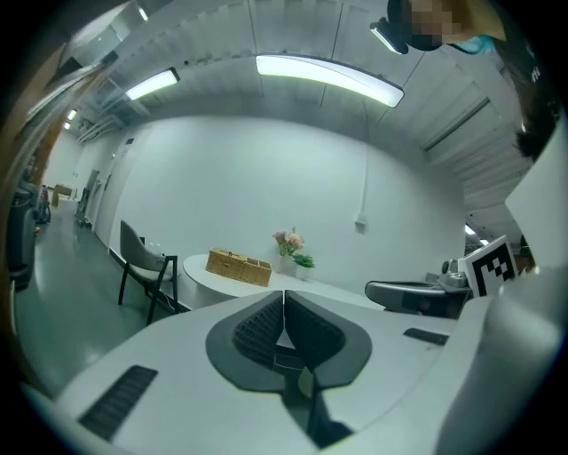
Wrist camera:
Q: Give the depth of pixel (245,172) relative to the camera. Use cm. Tell me briefly.
A: Close to 123.0 centimetres.
Q: What distance is pixel (230,208) from the camera at in cm? Tell me briefly.
A: Roughly 118.7 centimetres.
Q: Compute the depth of pixel (233,211) in camera coordinates. Use cm. Tell me briefly.
A: About 118.1 centimetres.
Q: What's the distance from my viewpoint to pixel (376,207) in cm? Tell me briefly.
A: 116.2 centimetres.
Q: Depth reading at pixel (213,115) in cm? Answer in a sentence.
A: It's about 136.5 centimetres away.
Q: depth of pixel (247,150)
Use cm. Answer in a sentence.
A: The camera is 126.6 centimetres from pixel (247,150).
Q: Find the real distance, not the image one, between pixel (230,208) and pixel (247,150). Use cm. Tell me briefly.
A: Just about 63.8 centimetres.
Q: Can you tell how far pixel (243,250) is from the camera in cm? Tell me briefly.
A: Roughly 113.5 centimetres.
